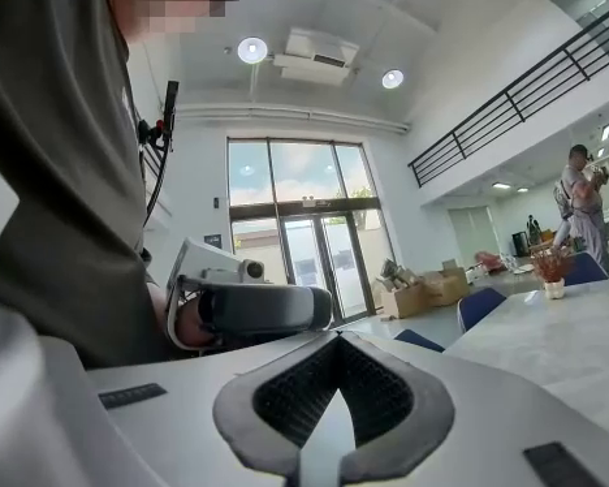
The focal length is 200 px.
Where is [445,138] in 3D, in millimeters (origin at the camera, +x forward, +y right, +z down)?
(3433, 3143, -2417)

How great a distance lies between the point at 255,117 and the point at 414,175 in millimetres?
4183

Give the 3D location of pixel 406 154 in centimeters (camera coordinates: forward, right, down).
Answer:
(467.1, 276.6, -249.0)

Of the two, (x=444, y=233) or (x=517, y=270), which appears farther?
(x=444, y=233)

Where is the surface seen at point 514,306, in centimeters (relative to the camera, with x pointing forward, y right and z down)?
(58.0, 94.7, 31.1)

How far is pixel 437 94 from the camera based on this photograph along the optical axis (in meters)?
3.317

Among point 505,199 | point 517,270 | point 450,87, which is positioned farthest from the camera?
point 505,199

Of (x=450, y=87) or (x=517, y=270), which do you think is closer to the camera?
(x=517, y=270)

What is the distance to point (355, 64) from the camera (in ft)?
10.914

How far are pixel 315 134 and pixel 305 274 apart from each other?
3.238 meters

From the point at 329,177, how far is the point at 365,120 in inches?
69.93

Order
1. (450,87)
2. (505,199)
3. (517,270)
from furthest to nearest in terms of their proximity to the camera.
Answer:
(505,199), (450,87), (517,270)

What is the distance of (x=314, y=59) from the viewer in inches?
108.02

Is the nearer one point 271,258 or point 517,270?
point 517,270

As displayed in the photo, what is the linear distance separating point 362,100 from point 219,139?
368.5cm

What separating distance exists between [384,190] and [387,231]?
0.965m

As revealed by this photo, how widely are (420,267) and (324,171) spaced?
313.9cm

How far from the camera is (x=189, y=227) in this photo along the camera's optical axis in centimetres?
326.5

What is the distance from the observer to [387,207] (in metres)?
4.210

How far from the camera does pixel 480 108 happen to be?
97.30 inches

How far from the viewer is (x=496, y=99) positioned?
2113 millimetres

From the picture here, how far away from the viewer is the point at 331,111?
3968 millimetres

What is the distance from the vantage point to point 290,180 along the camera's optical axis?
4120 millimetres
